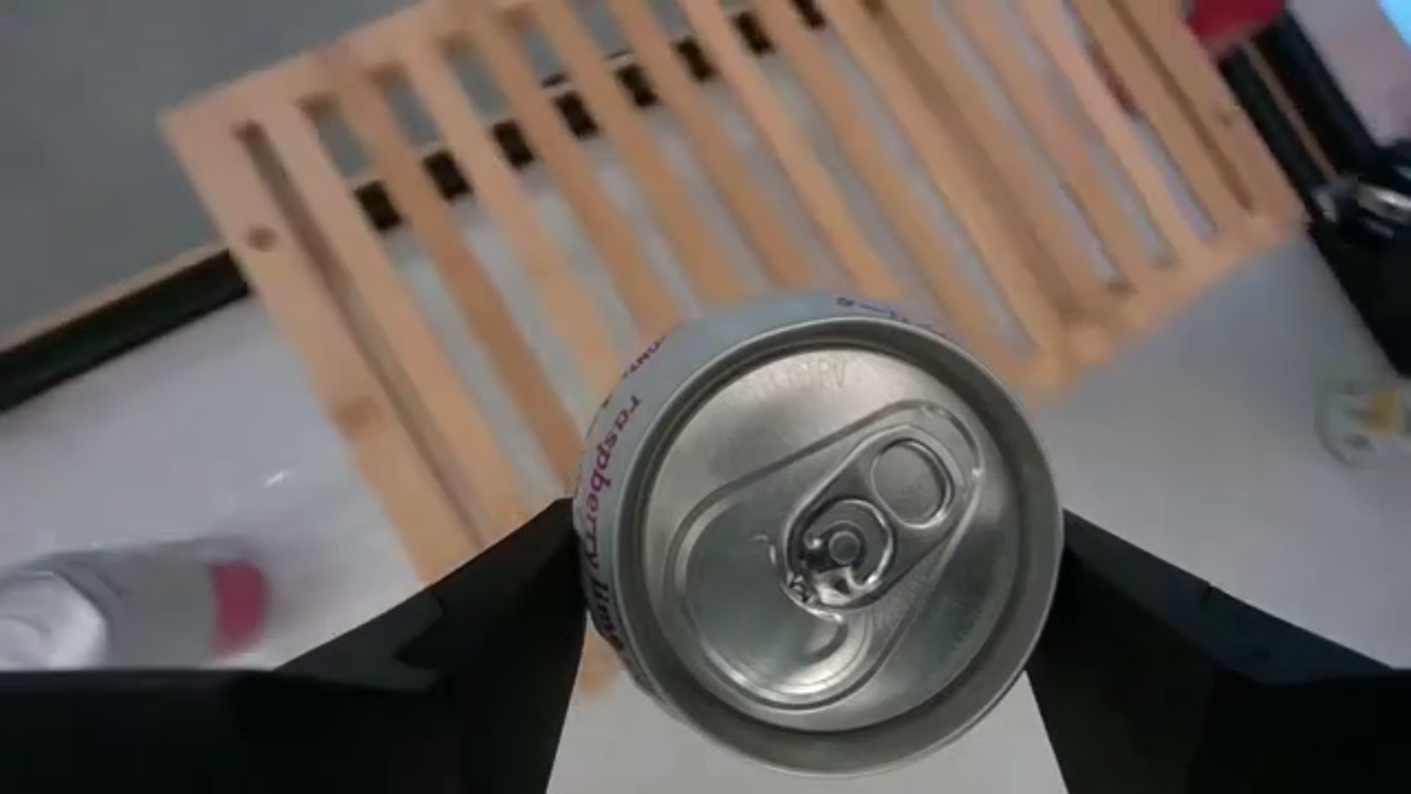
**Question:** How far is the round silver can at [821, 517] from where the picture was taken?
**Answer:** ~3.2 inches

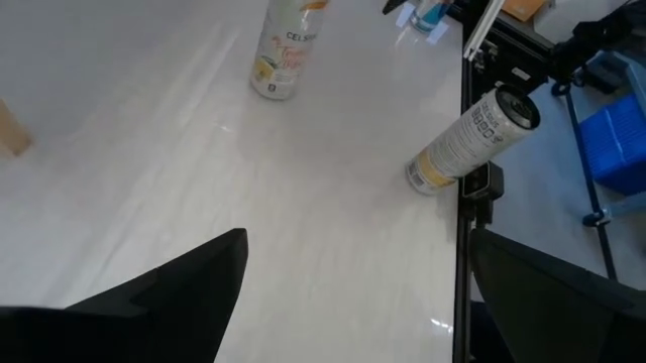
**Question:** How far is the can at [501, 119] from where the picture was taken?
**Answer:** ~12.0 inches

